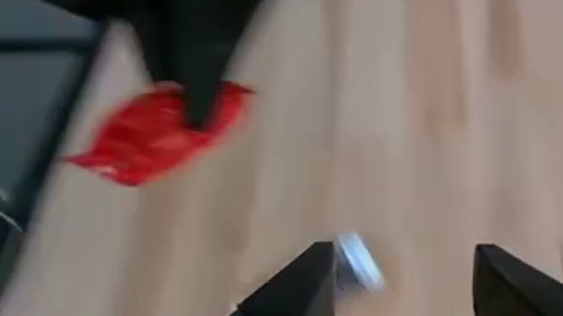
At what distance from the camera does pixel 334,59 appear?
37.5 cm
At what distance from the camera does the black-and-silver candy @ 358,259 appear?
27.3 cm
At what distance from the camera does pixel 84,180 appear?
35.8 cm
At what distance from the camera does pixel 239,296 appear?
28.5 cm
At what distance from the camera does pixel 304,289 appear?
8.2 cm
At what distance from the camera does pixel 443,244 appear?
27.4 cm
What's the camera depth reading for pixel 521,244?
26.4 cm
